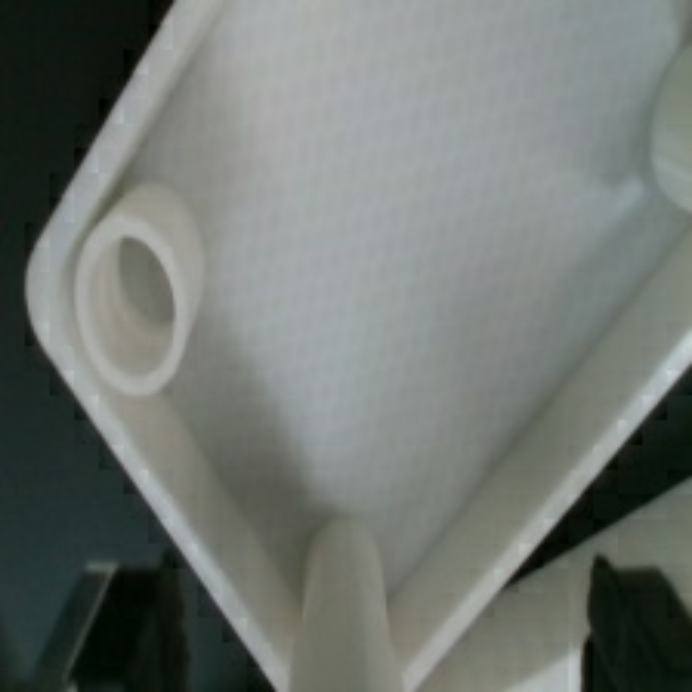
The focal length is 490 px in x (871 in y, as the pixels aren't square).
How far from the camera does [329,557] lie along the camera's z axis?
19.3 centimetres

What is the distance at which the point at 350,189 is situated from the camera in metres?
0.173

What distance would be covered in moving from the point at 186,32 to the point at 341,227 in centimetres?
6.2

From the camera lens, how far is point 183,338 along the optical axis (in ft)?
0.512

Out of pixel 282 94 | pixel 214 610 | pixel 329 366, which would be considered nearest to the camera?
pixel 282 94

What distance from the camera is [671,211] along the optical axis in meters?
0.181

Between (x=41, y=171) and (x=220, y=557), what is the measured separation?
97 millimetres

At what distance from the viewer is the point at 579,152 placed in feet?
0.574

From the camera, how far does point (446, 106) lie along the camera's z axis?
0.555 ft

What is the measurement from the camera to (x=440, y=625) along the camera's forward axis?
0.181 m

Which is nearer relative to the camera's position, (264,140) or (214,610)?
(264,140)

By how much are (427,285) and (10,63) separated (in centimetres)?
14.8

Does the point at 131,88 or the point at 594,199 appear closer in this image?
the point at 131,88

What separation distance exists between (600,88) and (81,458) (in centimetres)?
20.7

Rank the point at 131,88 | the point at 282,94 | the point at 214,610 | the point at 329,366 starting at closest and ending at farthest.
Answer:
the point at 131,88
the point at 282,94
the point at 329,366
the point at 214,610

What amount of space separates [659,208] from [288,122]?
137mm

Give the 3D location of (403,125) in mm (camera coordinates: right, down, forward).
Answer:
(18, -42, 170)

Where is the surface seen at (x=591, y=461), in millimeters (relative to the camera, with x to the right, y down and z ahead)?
(83, 24, 169)

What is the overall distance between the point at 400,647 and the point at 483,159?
108 millimetres

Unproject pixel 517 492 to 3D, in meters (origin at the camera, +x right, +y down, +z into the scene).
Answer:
(0.062, 0.032, 0.183)

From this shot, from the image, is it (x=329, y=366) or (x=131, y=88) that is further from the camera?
(x=329, y=366)

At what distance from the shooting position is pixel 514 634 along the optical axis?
0.201 m

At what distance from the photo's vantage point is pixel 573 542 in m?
0.212
